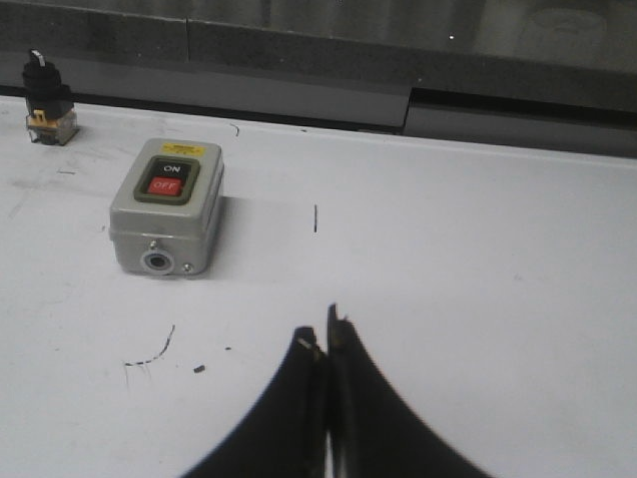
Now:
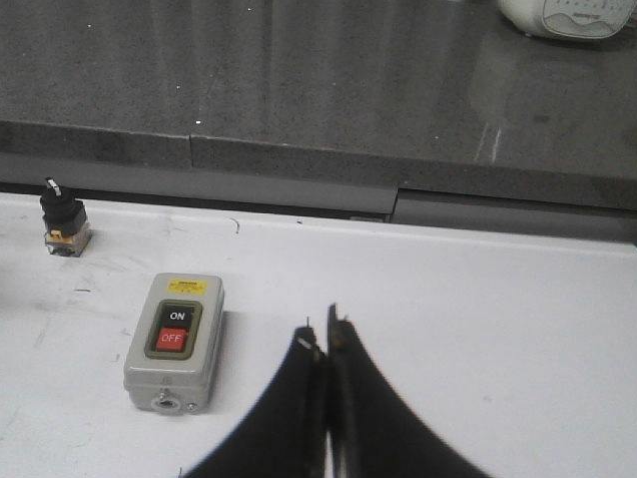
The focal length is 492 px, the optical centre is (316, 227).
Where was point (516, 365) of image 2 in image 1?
[547, 251]
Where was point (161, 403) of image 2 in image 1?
[152, 260]
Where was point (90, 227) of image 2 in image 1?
[77, 122]
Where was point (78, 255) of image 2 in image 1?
[63, 144]
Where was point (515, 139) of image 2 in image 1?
[534, 44]
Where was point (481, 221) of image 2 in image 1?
[498, 135]
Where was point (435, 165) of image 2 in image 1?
[452, 58]
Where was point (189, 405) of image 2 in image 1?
[185, 265]
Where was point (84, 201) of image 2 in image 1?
[72, 104]
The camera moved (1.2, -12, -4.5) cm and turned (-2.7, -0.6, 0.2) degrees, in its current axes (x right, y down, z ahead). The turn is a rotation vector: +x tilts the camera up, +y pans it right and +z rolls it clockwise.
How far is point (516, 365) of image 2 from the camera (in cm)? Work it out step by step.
In image 1: (547, 251)
Lens distortion: small
Corrected for the turn = (547, 251) rotated by (2.7, 0.6, -0.2) degrees = (553, 227)
Shift in y = 227 − 365 = -138 px
Pixels from centre = 227 − 227 = 0 px
Depth = (focal length × move down − pixels from centre × move ahead) ÷ shift = (492 × (-12) − 0 × (-4.5)) ÷ (-138) = (-5904 − 0) ÷ (-138) = -5904 ÷ (-138) = 42.8 cm
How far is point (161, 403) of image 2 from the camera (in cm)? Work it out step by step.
In image 1: (152, 260)
Lens distortion: small
Corrected for the turn = (152, 260) rotated by (2.7, 0.6, -0.2) degrees = (158, 237)
Shift in y = 237 − 403 = -166 px
Pixels from centre = 237 − 227 = 10 px
Depth = (focal length × move down − pixels from centre × move ahead) ÷ shift = (492 × (-12) − 10 × (-4.5)) ÷ (-166) = (-5904 − (-45)) ÷ (-166) = -5859 ÷ (-166) = 35.3 cm
